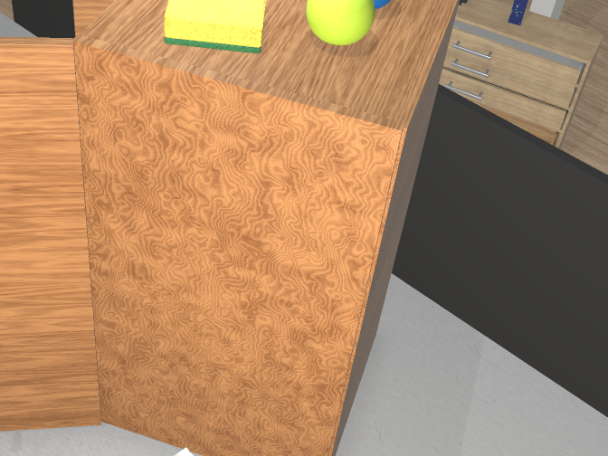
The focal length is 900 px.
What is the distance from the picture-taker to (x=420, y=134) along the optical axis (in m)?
1.017

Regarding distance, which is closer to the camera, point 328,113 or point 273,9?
point 328,113

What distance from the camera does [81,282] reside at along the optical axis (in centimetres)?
104.1

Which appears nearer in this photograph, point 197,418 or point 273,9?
point 273,9

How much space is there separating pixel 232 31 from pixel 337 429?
51.7 centimetres

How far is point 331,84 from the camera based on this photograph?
830mm

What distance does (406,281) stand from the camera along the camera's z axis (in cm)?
170.3

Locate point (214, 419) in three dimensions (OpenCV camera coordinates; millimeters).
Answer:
(-115, 246, 1156)

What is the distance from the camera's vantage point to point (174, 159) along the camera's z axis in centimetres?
89.1

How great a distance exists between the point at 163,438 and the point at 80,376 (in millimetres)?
150

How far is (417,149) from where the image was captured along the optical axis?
3.455ft

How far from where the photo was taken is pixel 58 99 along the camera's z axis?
34.15 inches

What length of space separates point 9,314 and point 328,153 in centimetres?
46.8

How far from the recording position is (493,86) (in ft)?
8.843

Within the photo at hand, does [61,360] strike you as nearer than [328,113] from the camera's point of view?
No

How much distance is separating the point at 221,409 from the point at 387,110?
0.504 m

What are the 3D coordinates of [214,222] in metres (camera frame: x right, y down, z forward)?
(-0.092, -0.006, 0.929)

